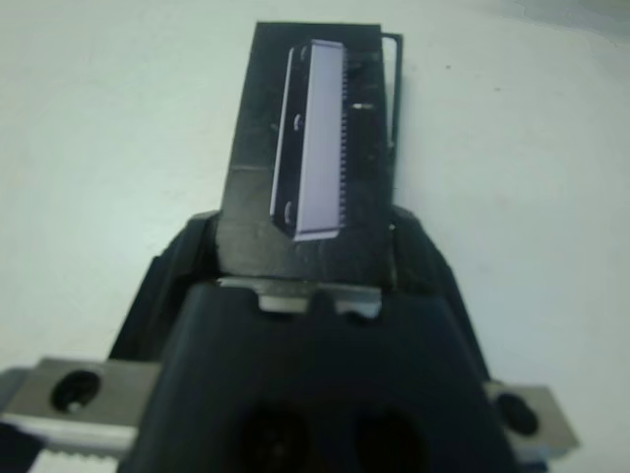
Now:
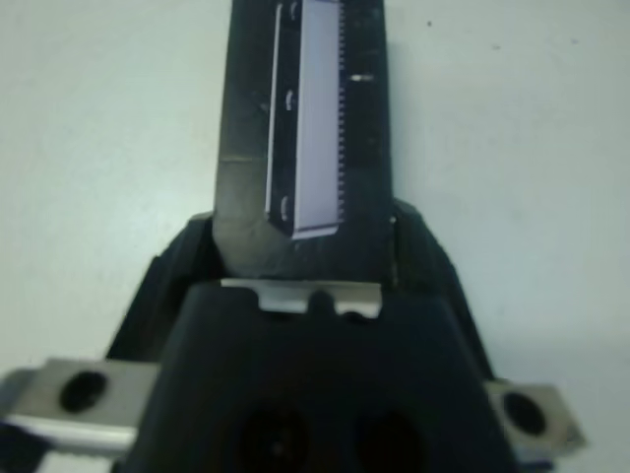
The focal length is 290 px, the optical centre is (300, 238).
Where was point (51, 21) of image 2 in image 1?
[194, 16]
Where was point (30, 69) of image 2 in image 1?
[172, 41]
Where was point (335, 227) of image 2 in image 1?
moved
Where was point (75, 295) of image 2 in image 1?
[166, 177]
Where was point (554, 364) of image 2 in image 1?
[518, 293]
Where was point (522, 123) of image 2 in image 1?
[513, 131]
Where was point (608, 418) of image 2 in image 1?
[566, 349]
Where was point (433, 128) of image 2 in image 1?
[447, 122]
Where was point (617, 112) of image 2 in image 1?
[592, 137]
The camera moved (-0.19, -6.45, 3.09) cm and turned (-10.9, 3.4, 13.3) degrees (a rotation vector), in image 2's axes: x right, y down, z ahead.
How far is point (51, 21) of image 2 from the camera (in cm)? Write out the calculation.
Match in image 1: (194, 16)
Lens distortion: too large to triangulate
Estimated depth ≈ 14.2 cm
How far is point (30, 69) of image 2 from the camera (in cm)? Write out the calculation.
Match in image 1: (172, 41)
Lens distortion: too large to triangulate
Estimated depth ≈ 13.6 cm
